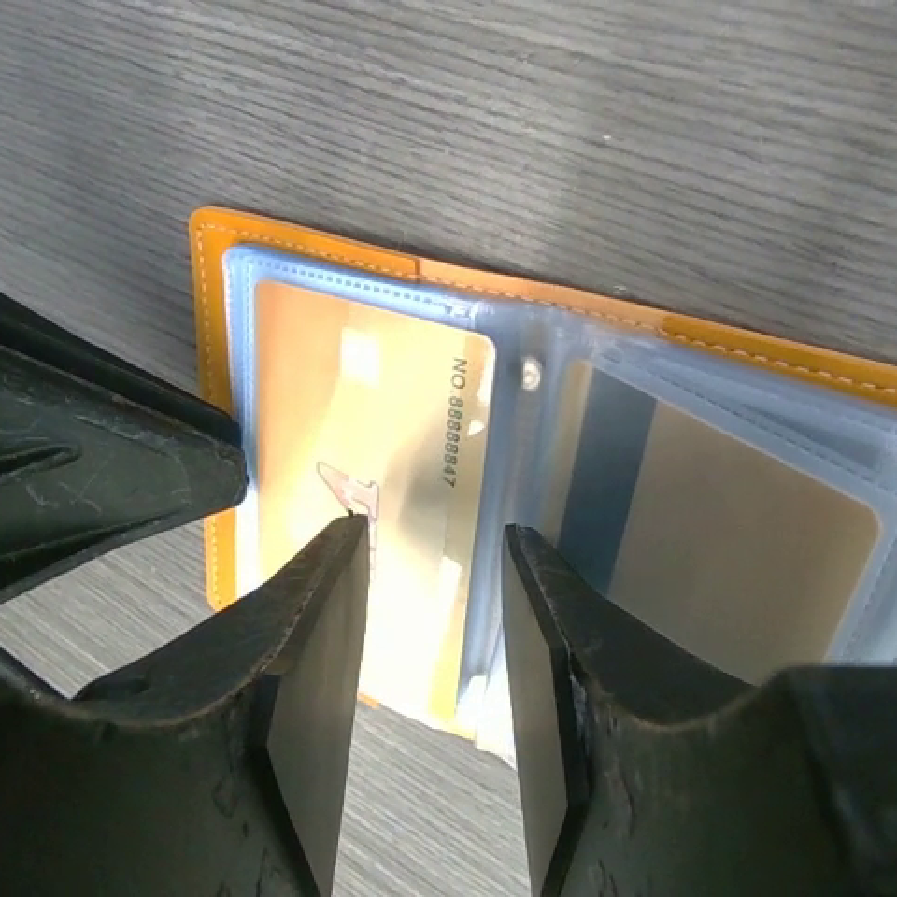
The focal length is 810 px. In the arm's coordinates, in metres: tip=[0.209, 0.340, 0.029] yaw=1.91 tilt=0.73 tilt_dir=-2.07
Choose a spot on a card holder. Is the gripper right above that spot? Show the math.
Card holder: at (882, 449)
Where the gripper would land: (459, 519)
Error right in the picture ≈ 0.070 m
Error up in the picture ≈ 0.027 m
Picture right, in the arm's axes = (cos(yaw), sin(yaw)) = (cos(1.91), sin(1.91)) = (-0.333, 0.943)
Picture up, in the arm's axes = (-sin(yaw), cos(yaw)) = (-0.943, -0.333)
Move = error right × picture right + error up × picture up = 0.070 × (-0.333, 0.943) + 0.027 × (-0.943, -0.333) = (-0.049, 0.057) m
Target = tip + move = (0.209, 0.340) + (-0.049, 0.057) = (0.160, 0.397) m
Distance to move = √((-0.049)² + 0.057²) = 0.075 m
Lined up (within 0.02 m)? 0.075 ≥ 0.02, so no
